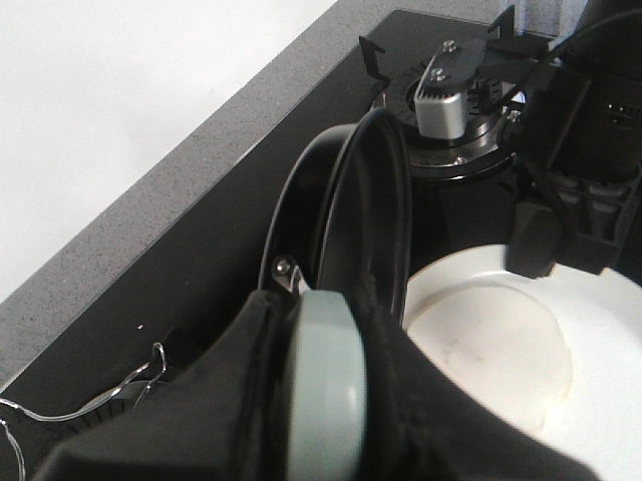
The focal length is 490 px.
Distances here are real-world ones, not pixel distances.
line length point (327, 441) to point (613, 356): 12.1 inches
nearer of point (399, 212) and point (327, 441): Point (327, 441)
measured distance point (399, 212) to point (257, 348): 7.5 inches
